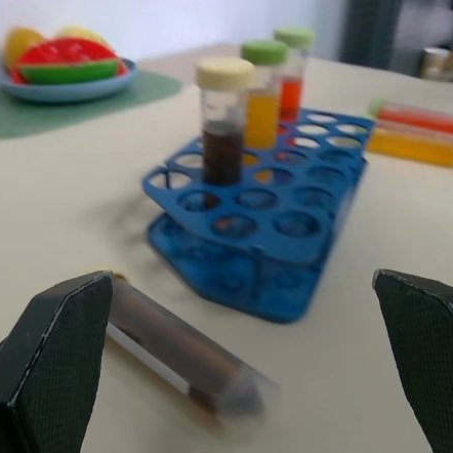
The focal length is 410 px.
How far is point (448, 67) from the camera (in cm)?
110.1
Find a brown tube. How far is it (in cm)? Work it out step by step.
Location: (181, 353)
Endpoints: (163, 379), (197, 330)
Apparent size = √((197 - 163)² + (379 - 330)²) = 60 px
Actual size ≈ 2.9 cm
Depth = focal length · actual size / apparent size = 410 · 2.9 / 60 = 19.8 cm
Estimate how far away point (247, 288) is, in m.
0.246
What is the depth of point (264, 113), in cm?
31.2
